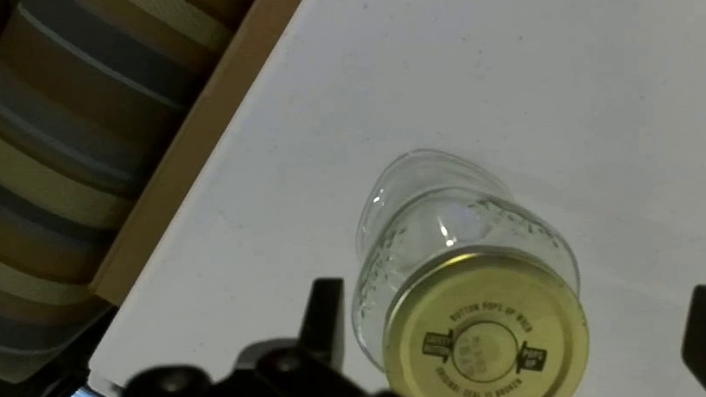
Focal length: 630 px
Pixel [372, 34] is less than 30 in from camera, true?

Yes.

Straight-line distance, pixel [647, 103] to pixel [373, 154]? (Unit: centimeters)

15.9 cm.

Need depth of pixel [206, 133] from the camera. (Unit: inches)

15.7 in.

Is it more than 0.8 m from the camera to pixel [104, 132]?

No.

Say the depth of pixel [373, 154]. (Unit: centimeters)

36.8 cm.

